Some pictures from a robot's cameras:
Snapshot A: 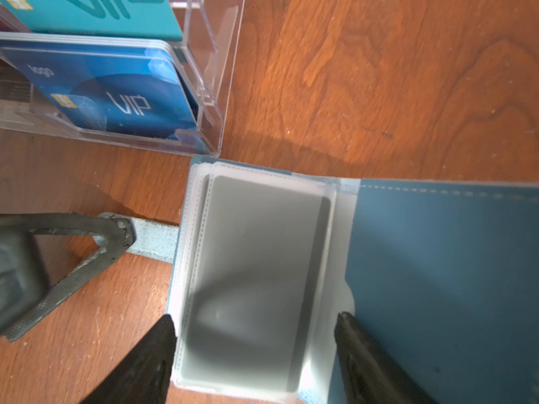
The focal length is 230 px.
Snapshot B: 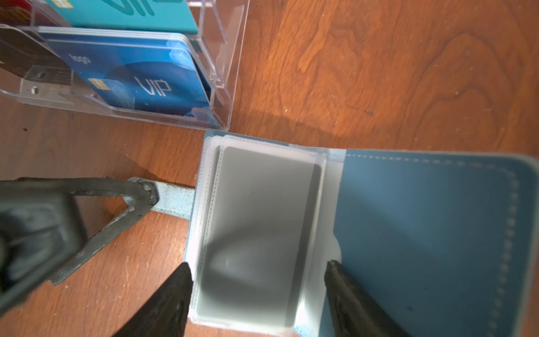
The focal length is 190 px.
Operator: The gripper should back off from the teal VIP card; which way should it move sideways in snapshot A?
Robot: Right
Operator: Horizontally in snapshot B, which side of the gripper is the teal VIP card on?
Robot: Left
